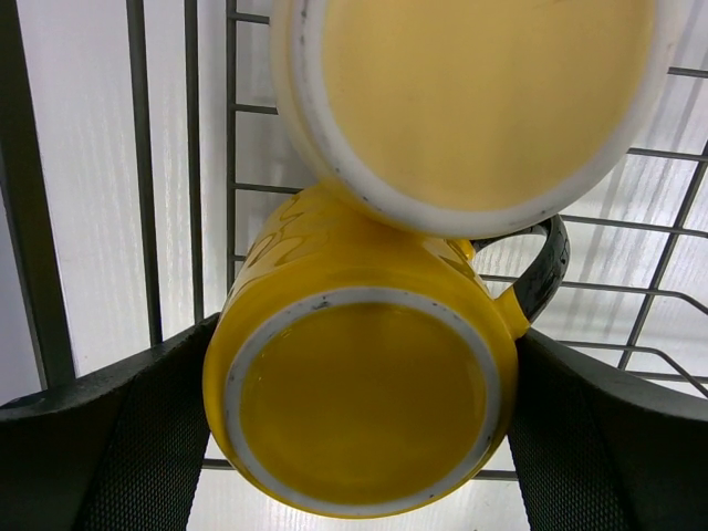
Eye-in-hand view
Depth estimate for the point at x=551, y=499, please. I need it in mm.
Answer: about 98 mm
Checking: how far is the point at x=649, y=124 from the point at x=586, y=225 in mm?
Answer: about 49 mm
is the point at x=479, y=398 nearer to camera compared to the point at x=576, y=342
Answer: yes
